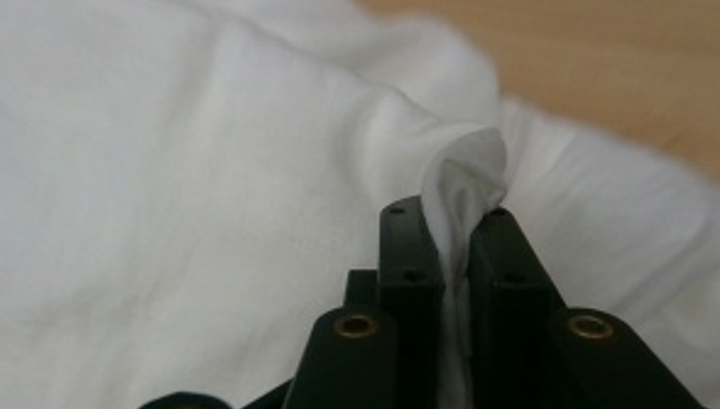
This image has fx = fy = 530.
1. Find the depth of the spot at (454, 287). Report lengths in centimeters. Format: JSON
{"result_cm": 9}
2. What's the range from the camera to the spot at (157, 270) (centimeters)? Format: JSON
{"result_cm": 17}
3. Say whether the spot at (483, 383) sits closer to the lens than the spot at (540, 153) does. Format: JSON
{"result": true}
4. Find the distance between the spot at (67, 390) and the camera. Report lengths in centimeters. Format: JSON
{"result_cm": 16}
